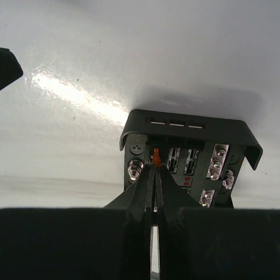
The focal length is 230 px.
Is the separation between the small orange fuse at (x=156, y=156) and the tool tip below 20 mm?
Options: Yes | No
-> Yes
